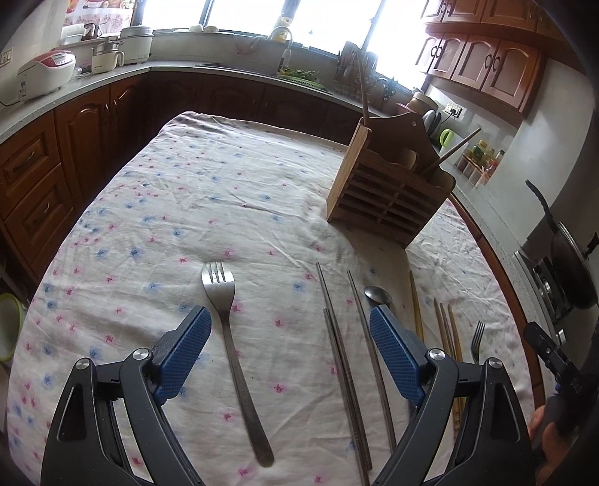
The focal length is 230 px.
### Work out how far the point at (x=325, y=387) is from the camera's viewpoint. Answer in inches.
6

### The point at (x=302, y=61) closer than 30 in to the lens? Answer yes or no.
no

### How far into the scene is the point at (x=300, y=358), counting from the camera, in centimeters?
18

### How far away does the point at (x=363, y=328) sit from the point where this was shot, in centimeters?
22

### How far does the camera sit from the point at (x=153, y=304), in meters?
0.17

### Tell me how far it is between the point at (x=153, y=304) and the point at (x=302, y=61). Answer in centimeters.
177

